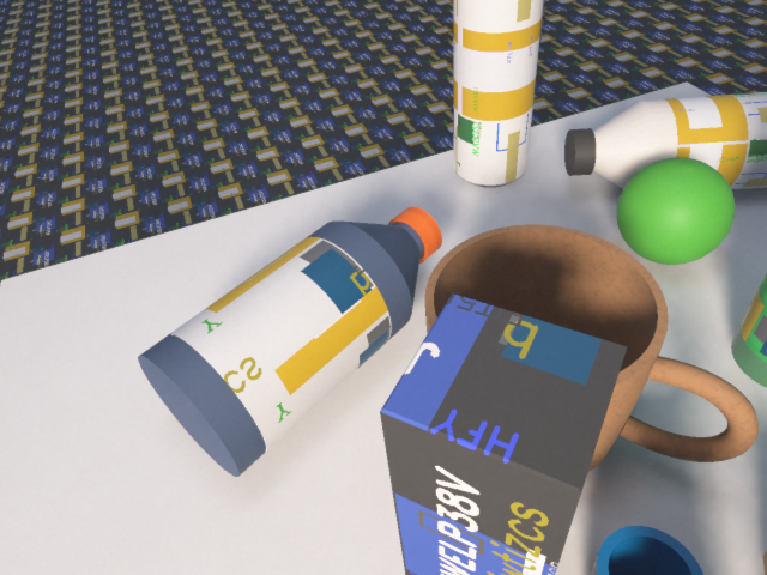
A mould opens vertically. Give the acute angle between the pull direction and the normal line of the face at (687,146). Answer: 59°
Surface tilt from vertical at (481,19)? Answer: 0°
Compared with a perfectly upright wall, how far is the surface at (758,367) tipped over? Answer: 0°
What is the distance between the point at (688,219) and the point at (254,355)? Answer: 23.2 centimeters
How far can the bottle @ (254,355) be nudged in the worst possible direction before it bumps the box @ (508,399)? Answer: 6.2 centimeters
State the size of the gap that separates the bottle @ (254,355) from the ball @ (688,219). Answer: 10.4 centimeters
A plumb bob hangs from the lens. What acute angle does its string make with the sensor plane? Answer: 44°
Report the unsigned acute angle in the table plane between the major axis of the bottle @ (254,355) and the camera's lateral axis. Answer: 48°
